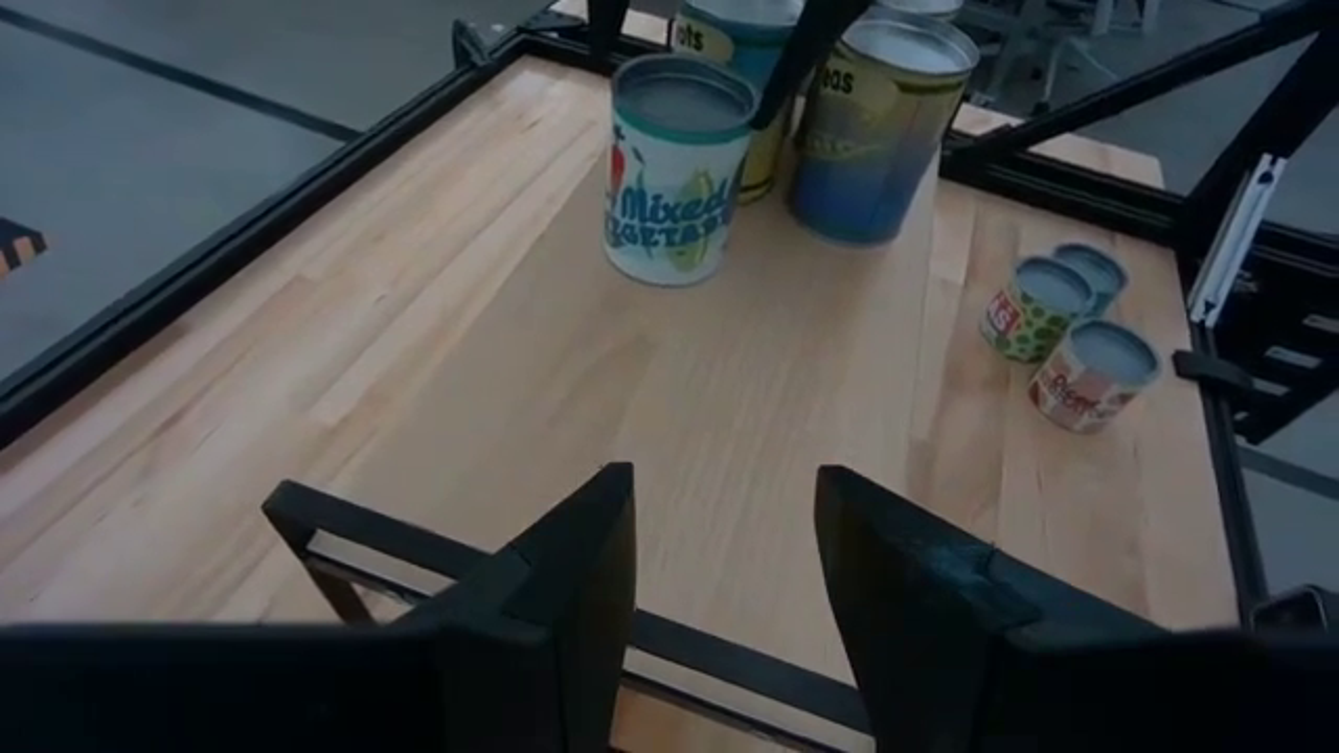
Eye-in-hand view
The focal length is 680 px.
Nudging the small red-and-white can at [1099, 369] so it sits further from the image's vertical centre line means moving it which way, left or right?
right
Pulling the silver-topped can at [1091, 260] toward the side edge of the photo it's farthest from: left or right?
left
